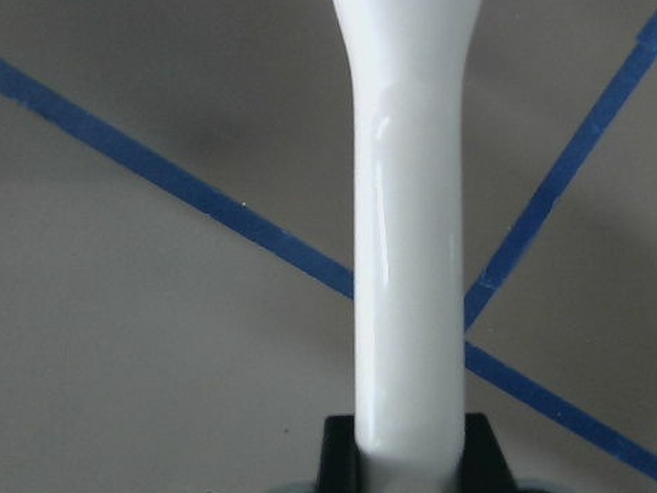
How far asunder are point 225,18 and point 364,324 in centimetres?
12.6

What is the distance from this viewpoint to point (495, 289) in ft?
0.821

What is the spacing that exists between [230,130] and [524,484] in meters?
0.193

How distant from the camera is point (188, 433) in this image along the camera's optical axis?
0.253m

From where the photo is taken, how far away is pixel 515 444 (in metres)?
0.270

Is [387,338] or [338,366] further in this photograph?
[338,366]

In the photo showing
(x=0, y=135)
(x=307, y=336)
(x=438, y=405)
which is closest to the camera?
(x=438, y=405)

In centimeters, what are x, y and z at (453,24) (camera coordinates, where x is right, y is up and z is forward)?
(2.8, 5.0, 13.9)

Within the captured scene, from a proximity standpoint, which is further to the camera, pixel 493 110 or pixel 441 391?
pixel 493 110

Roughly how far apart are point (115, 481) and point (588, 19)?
0.822ft

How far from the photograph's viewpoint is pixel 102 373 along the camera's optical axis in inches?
9.56

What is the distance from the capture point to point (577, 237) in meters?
0.248

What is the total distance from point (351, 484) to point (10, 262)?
159 millimetres

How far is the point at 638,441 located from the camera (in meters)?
0.275

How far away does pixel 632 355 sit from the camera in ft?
0.867

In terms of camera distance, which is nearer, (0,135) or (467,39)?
(467,39)

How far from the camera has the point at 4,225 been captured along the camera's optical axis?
224 millimetres

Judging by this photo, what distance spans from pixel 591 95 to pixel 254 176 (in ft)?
0.427

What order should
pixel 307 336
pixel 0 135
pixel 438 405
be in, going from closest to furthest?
pixel 438 405 < pixel 0 135 < pixel 307 336

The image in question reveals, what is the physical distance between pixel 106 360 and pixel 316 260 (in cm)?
8.5

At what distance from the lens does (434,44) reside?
0.137m

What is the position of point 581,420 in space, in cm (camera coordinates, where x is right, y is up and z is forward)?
(10.8, -7.4, 26.9)

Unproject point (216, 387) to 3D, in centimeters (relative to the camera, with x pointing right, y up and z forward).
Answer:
(-4.2, -5.4, 24.9)
